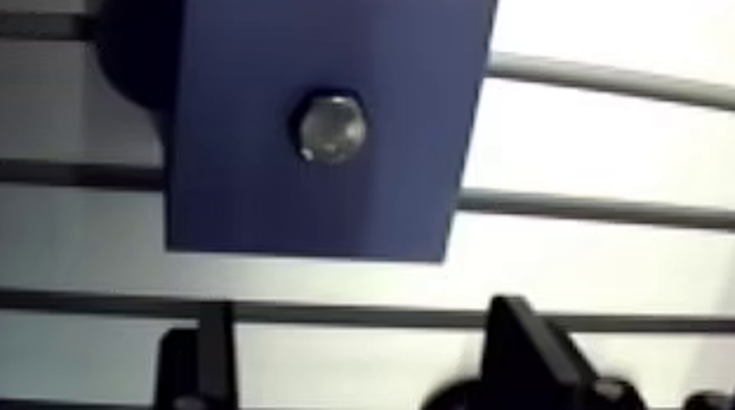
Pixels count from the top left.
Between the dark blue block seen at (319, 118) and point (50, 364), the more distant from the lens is point (50, 364).
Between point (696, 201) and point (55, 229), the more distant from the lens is point (696, 201).
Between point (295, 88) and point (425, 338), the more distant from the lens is point (425, 338).
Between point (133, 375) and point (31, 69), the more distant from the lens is point (133, 375).
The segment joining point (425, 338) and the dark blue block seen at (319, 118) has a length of 0.15m.
